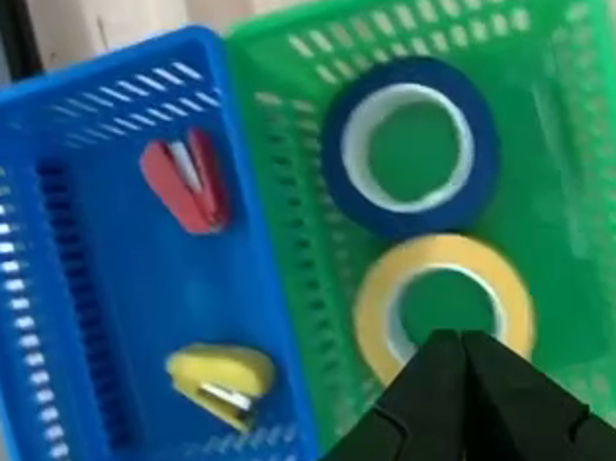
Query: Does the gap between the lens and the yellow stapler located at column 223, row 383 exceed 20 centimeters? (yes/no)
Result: yes
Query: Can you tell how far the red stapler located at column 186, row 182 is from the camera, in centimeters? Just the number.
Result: 25.1
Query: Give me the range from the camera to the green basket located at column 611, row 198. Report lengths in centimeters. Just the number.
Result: 18.8
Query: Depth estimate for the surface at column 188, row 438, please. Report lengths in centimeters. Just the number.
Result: 26.9
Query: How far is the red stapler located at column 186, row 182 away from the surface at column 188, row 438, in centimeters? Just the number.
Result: 10.6
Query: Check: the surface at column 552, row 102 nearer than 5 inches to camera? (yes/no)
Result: no
